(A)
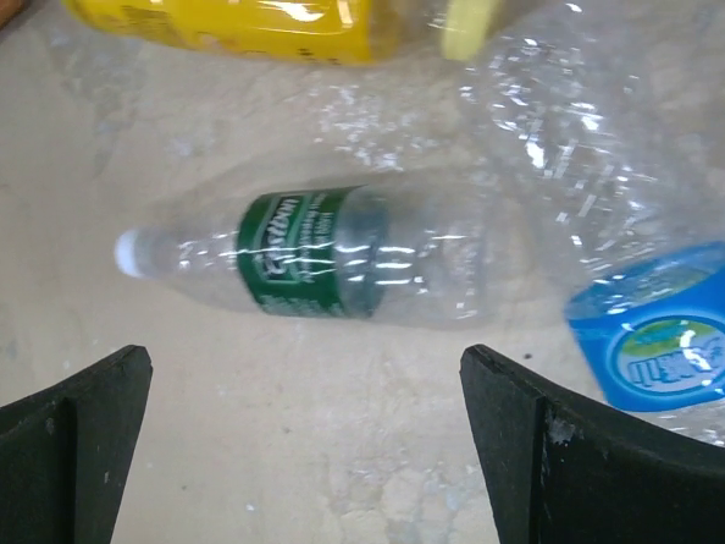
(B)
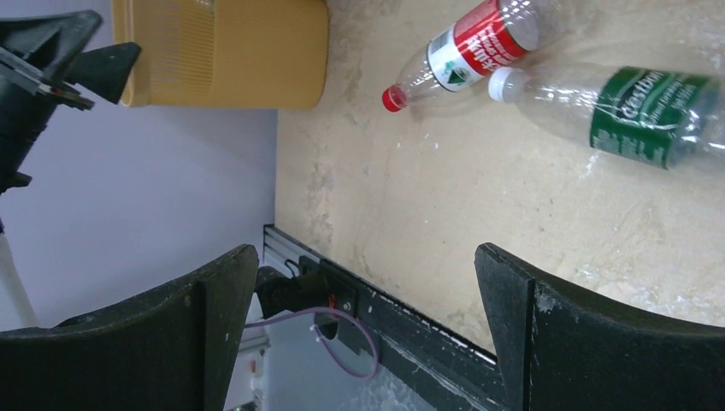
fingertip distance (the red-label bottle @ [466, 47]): 11.2 inches
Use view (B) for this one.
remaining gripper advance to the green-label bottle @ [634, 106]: 5.2 inches
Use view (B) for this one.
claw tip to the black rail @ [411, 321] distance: 16.3 inches
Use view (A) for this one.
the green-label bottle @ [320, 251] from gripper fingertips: 3.5 inches
